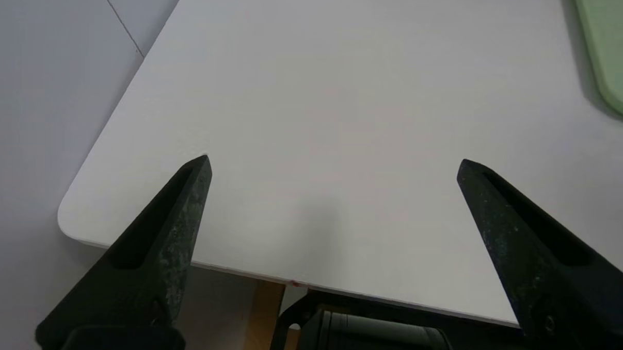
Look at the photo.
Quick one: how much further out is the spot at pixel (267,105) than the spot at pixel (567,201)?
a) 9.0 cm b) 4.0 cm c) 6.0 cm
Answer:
c) 6.0 cm
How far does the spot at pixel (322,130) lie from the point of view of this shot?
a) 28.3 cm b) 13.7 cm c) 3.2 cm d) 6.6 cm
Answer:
a) 28.3 cm
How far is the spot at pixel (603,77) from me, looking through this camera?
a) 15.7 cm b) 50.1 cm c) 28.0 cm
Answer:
c) 28.0 cm
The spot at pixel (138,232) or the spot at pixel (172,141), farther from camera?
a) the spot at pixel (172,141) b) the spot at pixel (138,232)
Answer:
a) the spot at pixel (172,141)
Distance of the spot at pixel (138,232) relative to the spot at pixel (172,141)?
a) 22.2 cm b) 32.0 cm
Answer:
a) 22.2 cm
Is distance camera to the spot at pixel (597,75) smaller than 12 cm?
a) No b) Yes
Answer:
a) No
